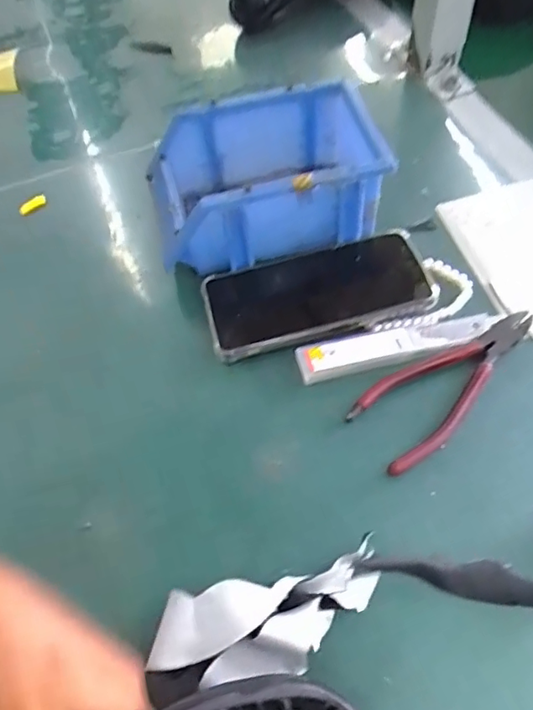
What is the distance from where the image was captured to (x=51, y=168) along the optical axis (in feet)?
1.840

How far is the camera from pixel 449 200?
1.588 ft

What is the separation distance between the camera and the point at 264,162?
507mm

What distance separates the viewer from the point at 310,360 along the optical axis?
0.377 m

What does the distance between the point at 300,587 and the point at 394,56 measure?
22.76 inches

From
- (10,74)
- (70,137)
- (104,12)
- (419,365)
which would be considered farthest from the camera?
(104,12)

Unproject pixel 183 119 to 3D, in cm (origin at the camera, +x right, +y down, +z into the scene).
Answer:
(-6.6, -18.8, 45.3)

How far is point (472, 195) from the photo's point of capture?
48.7 centimetres

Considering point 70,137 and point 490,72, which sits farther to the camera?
point 490,72

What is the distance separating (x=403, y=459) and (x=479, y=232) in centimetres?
23.2

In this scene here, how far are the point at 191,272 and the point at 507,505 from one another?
282mm

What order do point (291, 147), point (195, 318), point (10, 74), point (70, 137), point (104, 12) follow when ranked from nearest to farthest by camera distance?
point (195, 318) → point (291, 147) → point (70, 137) → point (10, 74) → point (104, 12)

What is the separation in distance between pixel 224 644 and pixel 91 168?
1.484 feet

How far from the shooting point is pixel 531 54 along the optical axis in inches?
27.90

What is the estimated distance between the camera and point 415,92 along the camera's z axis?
60.4cm

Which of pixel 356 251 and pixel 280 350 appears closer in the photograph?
pixel 280 350

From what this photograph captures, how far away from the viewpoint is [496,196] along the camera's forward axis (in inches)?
19.14

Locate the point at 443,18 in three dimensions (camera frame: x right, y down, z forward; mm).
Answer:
(171, -324, 546)

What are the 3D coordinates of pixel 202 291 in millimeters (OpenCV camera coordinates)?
(-48, -48, 421)

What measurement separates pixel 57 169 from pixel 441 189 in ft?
1.205

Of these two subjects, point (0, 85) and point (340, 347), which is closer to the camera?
point (340, 347)

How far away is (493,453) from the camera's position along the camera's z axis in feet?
1.102

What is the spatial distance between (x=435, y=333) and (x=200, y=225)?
18.5 cm
